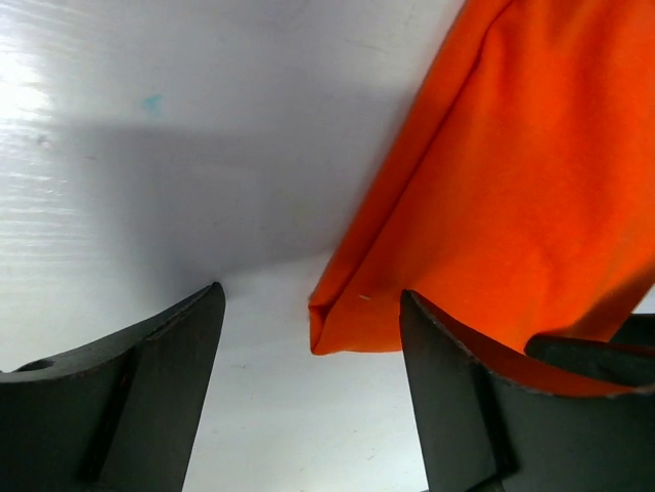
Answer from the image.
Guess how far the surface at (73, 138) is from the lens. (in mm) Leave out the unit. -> 102
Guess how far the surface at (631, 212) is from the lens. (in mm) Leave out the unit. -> 172
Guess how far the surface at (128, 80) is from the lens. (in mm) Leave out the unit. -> 98
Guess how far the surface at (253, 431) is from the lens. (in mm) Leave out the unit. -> 223
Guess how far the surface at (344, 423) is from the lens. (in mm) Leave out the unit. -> 253
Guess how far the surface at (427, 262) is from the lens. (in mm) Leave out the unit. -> 163
